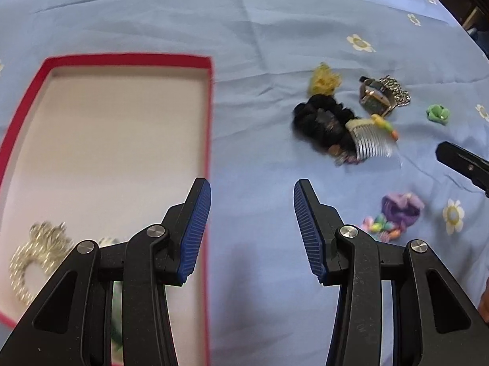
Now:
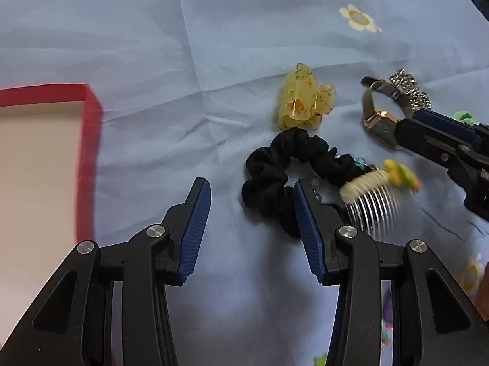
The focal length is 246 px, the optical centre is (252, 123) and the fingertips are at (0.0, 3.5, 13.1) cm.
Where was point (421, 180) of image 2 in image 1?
[399, 133]
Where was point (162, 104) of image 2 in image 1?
[246, 78]
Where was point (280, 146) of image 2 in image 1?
[313, 101]
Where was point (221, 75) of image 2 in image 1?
[278, 67]
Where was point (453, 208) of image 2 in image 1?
[428, 161]
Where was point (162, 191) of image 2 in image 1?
[249, 118]
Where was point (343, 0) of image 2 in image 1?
[350, 31]
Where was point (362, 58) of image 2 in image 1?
[360, 66]
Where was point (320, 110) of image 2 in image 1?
[333, 86]
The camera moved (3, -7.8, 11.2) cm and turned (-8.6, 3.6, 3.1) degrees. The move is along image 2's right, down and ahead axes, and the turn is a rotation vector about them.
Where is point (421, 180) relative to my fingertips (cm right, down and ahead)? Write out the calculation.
Match in image 1: (399, 133)
Lens distortion: too large to triangulate
Estimated depth: about 16.3 cm
Right of the camera: about 14.0 cm
Down from the camera: about 4.6 cm
Offset = (right, down, depth) - fingertips = (14.0, 4.6, 16.3) - (0.0, 3.5, 13.1) = (14.0, 1.1, 3.2) cm
Would the fingertips close on that exact spot? no
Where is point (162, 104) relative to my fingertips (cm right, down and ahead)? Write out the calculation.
Match in image 1: (246, 78)
Lens distortion: small
Without the rotation = (246, 78) rotated by (8.6, -3.6, -3.1) degrees = (226, 39)
Shift in y = 39 - 104 = -65 px
Pixels from centre = 39 - 123 = -84 px
Depth = (focal length * move down - pixels from centre * move ahead) / shift = (246 * (-7.8) - (-84) * 11.2) / (-65) = (-1918.8 - (-940.8)) / (-65) = -978 / (-65) = 15.0 cm
Right of the camera: about -5.7 cm
Down from the camera: about -1.2 cm
Offset = (right, down, depth) - fingertips = (-5.7, -1.2, 15.0) - (0.0, 3.5, 13.1) = (-5.7, -4.7, 1.9) cm
Would the fingertips close on that exact spot? no
